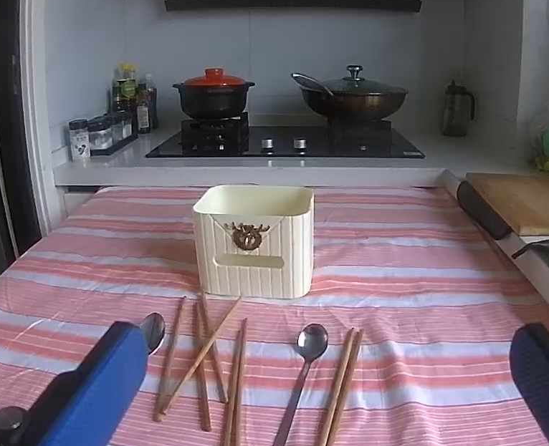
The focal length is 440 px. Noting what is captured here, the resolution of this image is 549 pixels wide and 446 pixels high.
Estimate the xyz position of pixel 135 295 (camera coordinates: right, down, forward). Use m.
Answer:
(-0.202, 0.105, 0.609)

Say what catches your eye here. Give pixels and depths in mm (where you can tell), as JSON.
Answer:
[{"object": "lidded dark wok", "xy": [353, 99], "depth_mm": 1126}, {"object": "thin spoon", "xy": [303, 379], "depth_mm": 449}, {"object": "rectangular wooden chopping board", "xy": [540, 202], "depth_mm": 704}, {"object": "black glass hob", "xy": [285, 143]}, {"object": "red lid", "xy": [214, 79], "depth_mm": 1229}]

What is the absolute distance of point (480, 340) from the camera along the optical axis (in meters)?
0.481

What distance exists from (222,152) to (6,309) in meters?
0.741

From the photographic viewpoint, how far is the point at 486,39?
1.171 metres

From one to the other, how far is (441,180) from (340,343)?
0.645 metres

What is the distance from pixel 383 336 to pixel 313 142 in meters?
0.842

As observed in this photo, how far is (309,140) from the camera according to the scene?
4.214 ft

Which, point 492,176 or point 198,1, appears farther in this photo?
point 198,1

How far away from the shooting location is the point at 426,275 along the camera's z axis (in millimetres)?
637

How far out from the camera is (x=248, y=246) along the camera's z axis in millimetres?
577

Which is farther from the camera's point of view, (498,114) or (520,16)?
(498,114)

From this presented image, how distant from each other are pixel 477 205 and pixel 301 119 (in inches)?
34.59

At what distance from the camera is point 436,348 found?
0.478 m

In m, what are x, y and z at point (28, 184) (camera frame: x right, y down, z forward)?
(-0.646, -0.089, 1.018)

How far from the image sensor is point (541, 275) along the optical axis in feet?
1.758

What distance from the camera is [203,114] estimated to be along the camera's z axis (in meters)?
1.247

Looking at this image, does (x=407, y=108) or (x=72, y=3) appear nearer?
(x=72, y=3)
